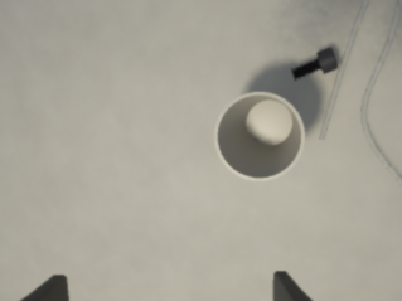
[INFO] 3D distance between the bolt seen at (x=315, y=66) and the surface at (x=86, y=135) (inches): 12.5
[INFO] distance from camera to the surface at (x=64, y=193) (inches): 21.9
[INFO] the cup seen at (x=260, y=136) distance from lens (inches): 17.8
